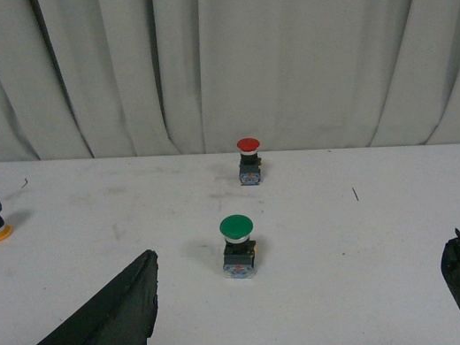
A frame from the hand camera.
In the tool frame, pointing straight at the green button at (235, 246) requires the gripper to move down.
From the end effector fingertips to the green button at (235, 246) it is 30.5 centimetres.
